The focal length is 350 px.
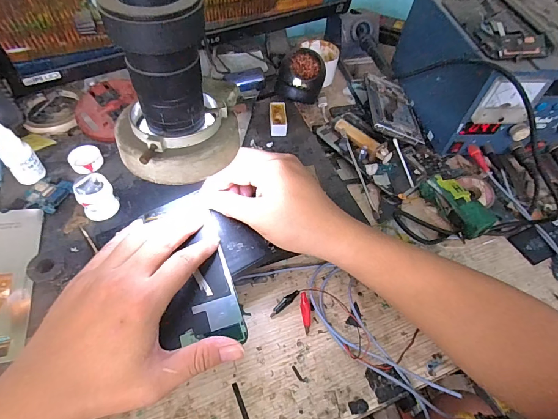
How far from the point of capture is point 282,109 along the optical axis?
469mm

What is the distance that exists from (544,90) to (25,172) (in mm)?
585

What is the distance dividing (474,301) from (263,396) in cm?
19.3

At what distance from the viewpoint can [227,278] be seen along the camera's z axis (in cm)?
31.5

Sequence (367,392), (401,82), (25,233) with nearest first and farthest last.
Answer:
1. (367,392)
2. (25,233)
3. (401,82)

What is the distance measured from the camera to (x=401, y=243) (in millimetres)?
312

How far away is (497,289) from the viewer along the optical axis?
29.3 centimetres

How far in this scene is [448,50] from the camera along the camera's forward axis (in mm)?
440

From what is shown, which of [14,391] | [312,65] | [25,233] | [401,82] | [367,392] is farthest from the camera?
[401,82]

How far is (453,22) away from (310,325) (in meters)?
0.40

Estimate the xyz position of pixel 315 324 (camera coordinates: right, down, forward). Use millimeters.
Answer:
(35, 111, 335)

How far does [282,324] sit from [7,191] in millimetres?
334

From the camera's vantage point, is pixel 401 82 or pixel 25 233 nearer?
pixel 25 233

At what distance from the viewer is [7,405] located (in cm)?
21.4

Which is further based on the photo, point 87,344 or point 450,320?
point 450,320

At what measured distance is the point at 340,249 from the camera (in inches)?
11.78

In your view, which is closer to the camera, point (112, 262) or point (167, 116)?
point (167, 116)

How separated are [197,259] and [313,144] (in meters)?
0.23

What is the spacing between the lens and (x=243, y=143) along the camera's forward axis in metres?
0.45

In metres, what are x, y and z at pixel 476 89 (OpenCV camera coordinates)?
(0.226, -0.138, 0.400)

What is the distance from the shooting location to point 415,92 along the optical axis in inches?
20.51

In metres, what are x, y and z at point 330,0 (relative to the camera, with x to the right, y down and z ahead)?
(0.081, -0.330, 0.549)

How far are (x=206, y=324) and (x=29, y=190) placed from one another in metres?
0.26
